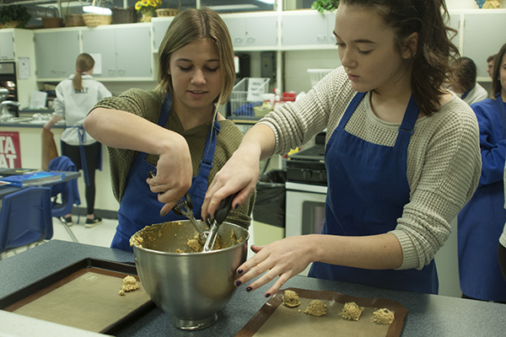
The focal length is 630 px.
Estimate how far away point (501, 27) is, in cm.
412.1
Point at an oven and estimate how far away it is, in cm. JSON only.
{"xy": [306, 189], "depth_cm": 343.9}
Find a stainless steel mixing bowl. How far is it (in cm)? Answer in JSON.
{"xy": [189, 271], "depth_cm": 124.2}
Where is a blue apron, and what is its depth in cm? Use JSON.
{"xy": [370, 200], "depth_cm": 162.6}
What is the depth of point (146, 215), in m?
1.739
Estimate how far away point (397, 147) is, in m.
1.552
